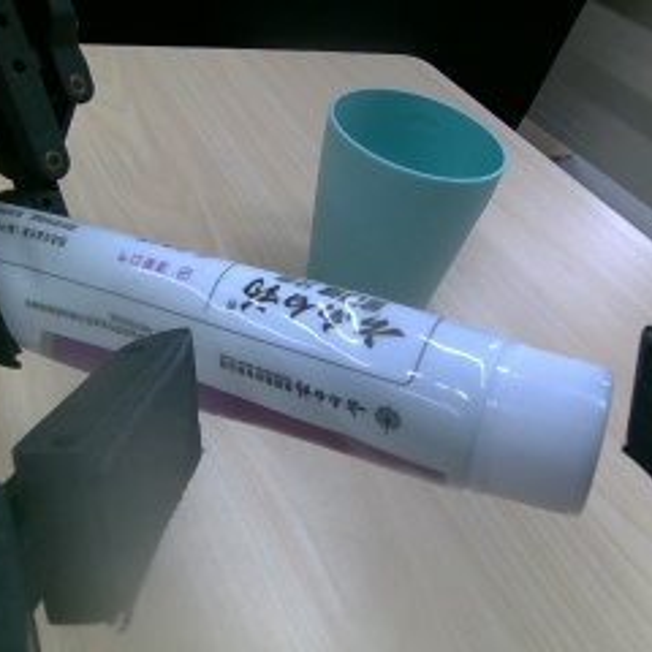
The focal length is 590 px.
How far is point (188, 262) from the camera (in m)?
0.13
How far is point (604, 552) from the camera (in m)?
0.25
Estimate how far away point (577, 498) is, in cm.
10.2
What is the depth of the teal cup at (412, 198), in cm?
26.8
